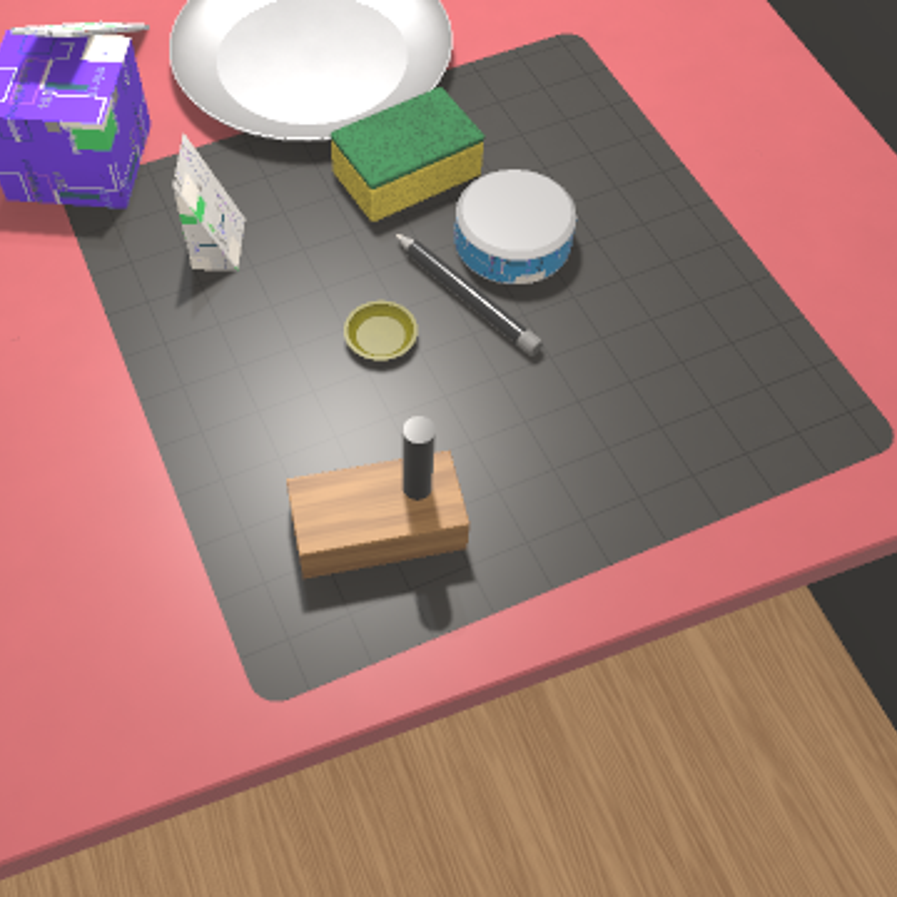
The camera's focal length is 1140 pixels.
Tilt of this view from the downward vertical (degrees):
31°
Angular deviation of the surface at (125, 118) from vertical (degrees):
0°
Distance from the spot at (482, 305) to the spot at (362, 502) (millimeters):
186 mm
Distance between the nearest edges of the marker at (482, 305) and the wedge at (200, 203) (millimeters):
114 mm
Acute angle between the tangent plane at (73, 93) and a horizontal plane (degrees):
0°
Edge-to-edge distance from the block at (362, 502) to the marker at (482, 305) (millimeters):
109 mm
